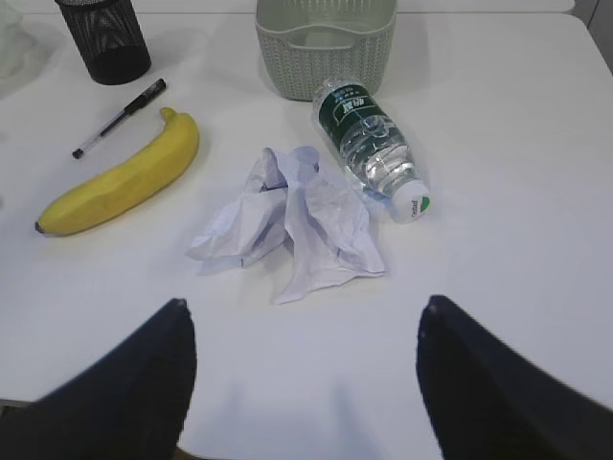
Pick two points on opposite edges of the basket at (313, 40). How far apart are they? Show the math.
Physical size ≈ 13.7 cm
Edge pixels: (261, 50), (389, 50)
Size in pixels = 389 - 261 = 128 px
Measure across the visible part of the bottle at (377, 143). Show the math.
Physical size ≈ 6.0 cm
Edge pixels: (348, 169), (397, 127)
Size in pixels = √((397 - 348)² + (169 - 127)²) = 65 px
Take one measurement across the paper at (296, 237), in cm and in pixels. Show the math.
Physical size ≈ 11.3 cm
Edge pixels: (241, 194), (349, 279)
Size in pixels = √((349 - 241)² + (279 - 194)²) = 137 px
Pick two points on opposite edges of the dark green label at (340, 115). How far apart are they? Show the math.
Physical size ≈ 5.5 cm
Edge pixels: (323, 129), (368, 95)
Size in pixels = √((368 - 323)² + (129 - 95)²) = 56 px
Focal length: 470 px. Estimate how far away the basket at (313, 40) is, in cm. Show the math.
Distance from the camera = focal length × physical size / size in pixels = 470 × 13.7 / 128 = 50.3 cm
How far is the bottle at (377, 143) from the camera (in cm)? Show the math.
Distance from the camera = focal length × physical size / size in pixels = 470 × 6.0 / 65 = 43.4 cm
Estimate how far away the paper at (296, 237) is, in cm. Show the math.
Distance from the camera = focal length × physical size / size in pixels = 470 × 11.3 / 137 = 38.8 cm
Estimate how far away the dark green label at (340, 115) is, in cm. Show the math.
Distance from the camera = focal length × physical size / size in pixels = 470 × 5.5 / 56 = 46.2 cm
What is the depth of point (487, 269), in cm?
39.3
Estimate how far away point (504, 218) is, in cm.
42.6
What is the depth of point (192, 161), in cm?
49.7
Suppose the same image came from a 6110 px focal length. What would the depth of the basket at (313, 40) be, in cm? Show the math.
Distance from the camera = focal length × physical size / size in pixels = 6110 × 13.7 / 128 = 654.0 cm
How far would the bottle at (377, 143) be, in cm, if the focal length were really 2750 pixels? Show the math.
Distance from the camera = focal length × physical size / size in pixels = 2750 × 6.0 / 65 = 253.8 cm
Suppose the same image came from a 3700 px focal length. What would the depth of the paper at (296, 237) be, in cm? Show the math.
Distance from the camera = focal length × physical size / size in pixels = 3700 × 11.3 / 137 = 305.2 cm
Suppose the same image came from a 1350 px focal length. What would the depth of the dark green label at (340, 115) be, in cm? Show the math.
Distance from the camera = focal length × physical size / size in pixels = 1350 × 5.5 / 56 = 132.6 cm
